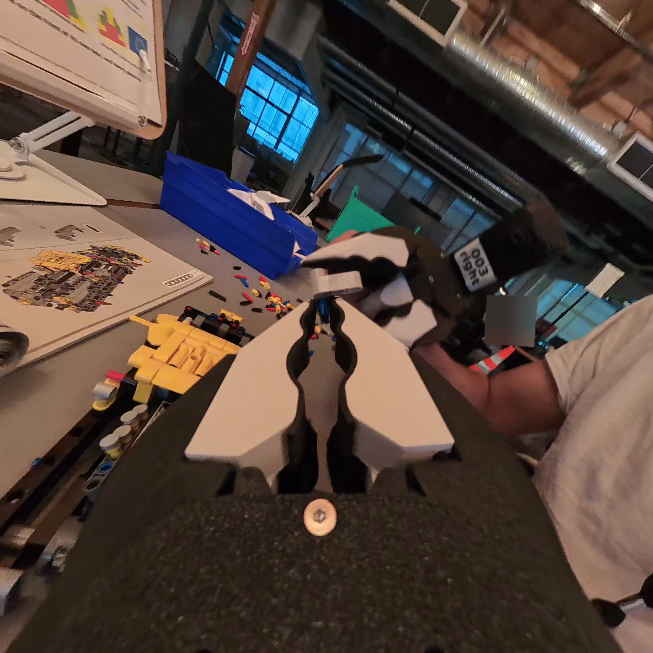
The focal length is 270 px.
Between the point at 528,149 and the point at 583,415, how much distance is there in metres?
5.203

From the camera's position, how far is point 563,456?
0.302m

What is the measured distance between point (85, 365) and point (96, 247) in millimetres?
195

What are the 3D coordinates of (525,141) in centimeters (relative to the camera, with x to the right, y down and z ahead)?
(282.0, -261.4, 387.4)

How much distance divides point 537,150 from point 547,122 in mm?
1404

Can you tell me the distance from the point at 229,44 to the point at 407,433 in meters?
7.275

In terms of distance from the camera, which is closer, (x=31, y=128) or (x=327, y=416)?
(x=327, y=416)

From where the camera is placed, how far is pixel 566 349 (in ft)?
1.240

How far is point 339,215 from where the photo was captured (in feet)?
4.754

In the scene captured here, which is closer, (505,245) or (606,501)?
(505,245)

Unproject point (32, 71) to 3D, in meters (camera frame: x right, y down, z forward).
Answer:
(-0.269, -0.233, 0.251)

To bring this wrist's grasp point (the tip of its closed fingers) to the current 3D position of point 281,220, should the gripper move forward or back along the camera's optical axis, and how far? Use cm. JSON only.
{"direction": "forward", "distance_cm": 54.6}

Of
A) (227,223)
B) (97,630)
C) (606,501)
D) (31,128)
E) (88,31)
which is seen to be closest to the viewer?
(97,630)

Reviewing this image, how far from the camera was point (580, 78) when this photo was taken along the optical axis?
2.964 meters

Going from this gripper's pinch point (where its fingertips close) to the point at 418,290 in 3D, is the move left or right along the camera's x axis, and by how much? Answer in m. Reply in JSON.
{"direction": "right", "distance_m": 0.079}

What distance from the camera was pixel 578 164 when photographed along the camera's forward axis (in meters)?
3.019

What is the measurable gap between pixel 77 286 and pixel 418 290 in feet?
1.014

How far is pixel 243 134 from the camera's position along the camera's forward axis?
10.322 feet

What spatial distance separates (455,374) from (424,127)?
19.061ft

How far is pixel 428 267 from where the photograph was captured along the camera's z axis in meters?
0.235

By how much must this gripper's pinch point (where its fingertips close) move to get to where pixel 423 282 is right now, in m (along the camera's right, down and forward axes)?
(0.082, -0.023, 0.079)

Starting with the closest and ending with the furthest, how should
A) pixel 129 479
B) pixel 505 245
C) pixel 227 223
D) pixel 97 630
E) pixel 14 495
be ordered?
pixel 97 630 < pixel 129 479 < pixel 14 495 < pixel 505 245 < pixel 227 223

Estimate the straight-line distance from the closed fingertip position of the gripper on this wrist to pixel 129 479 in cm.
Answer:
11.3

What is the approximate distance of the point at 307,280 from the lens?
68.6cm

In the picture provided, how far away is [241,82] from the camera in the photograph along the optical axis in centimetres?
359.4

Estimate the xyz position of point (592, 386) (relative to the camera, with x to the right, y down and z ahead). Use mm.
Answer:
(309, 70, 318)

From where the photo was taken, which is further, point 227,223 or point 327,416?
point 227,223
